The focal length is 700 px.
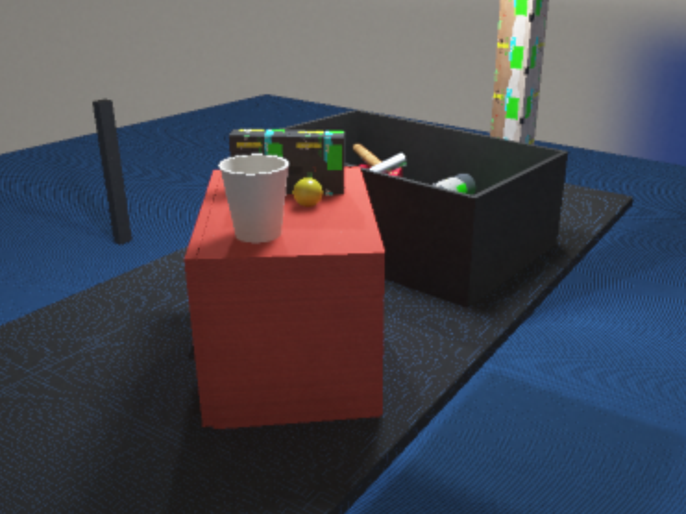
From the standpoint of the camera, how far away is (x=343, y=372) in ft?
3.203

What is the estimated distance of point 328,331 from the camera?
948mm

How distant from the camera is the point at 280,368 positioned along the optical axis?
966mm

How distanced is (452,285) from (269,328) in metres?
0.480

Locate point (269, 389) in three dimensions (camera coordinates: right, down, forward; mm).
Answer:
(-100, 181, 979)

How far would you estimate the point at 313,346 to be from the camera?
3.136ft

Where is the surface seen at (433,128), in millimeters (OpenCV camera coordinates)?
(222, -314, 1690)

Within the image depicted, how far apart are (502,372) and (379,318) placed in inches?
76.52

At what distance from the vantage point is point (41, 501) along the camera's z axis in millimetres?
886

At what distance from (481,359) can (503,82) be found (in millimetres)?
1773

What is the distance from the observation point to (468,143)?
1.637 metres

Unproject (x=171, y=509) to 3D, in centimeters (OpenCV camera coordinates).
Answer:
(-20.3, 30.1, 86.5)

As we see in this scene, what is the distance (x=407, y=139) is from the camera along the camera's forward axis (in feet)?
5.751

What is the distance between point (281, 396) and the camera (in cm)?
98.5

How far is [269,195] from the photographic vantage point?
2.978 ft

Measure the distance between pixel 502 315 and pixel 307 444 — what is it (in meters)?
0.486

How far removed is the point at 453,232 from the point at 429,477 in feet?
4.026
